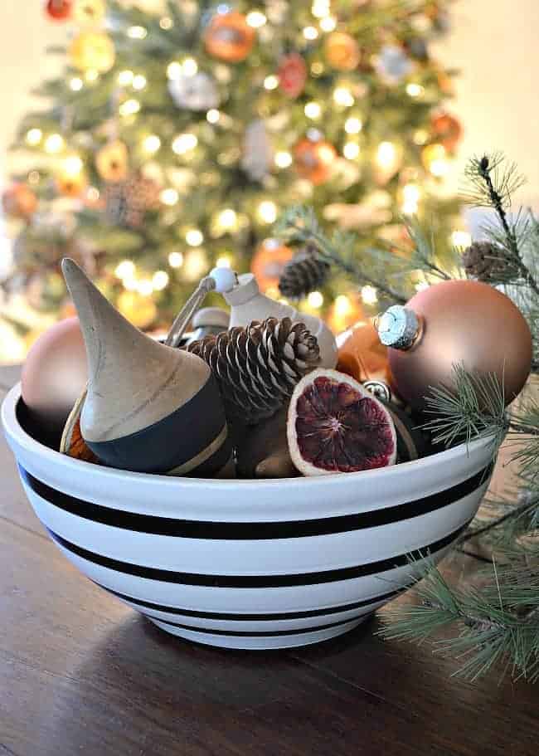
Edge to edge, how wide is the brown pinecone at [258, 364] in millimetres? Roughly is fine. 43
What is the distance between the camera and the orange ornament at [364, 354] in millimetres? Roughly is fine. 825
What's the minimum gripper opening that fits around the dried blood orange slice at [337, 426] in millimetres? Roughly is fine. 57
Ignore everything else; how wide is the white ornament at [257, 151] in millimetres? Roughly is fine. 50
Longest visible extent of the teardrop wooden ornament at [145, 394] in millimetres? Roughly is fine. 114
